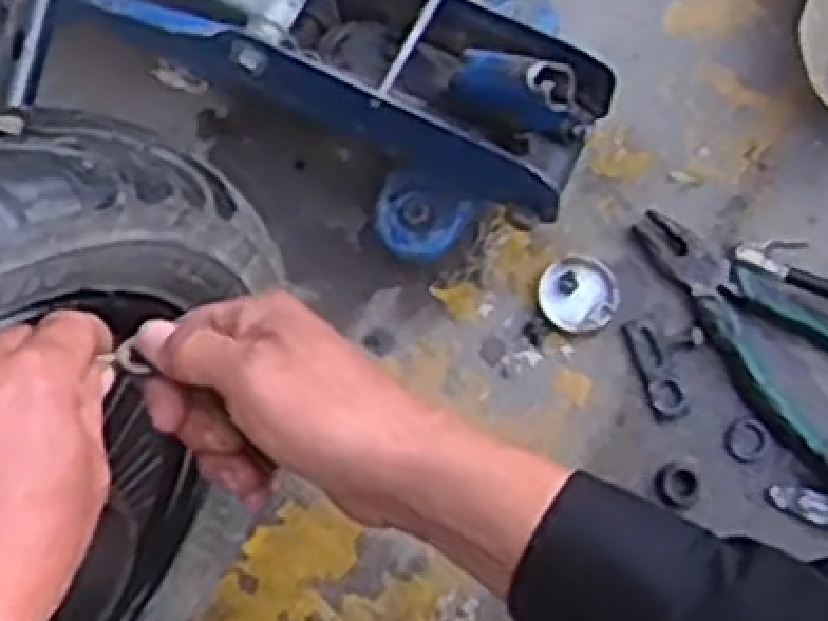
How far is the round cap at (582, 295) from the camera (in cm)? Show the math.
Edge pixels: (535, 295), (619, 295)
Actual size ≈ 5.2 cm
Size in pixels = 619 − 535 = 84 px
Focal length ≈ 1290 px
Distance from the camera = focal length × actual size ÷ size in pixels = 1290 × 5.2 ÷ 84 = 79.9 cm
